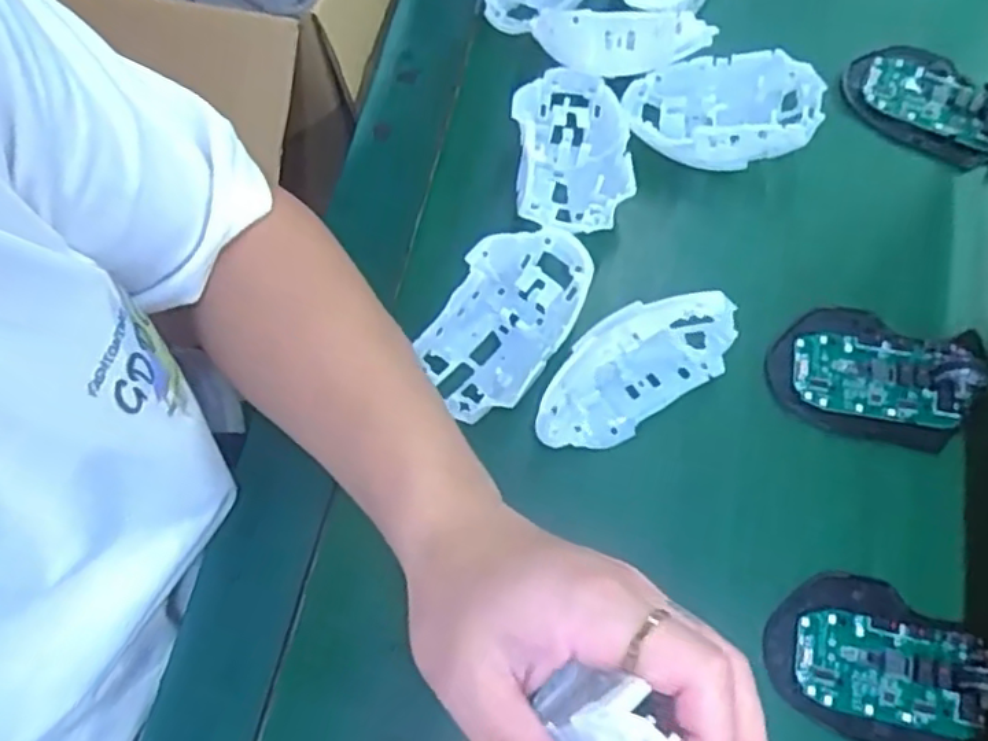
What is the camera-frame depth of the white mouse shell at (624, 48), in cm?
47.8
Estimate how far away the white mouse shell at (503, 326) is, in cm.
43.6
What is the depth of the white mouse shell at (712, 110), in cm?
48.4
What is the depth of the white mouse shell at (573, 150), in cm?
47.8
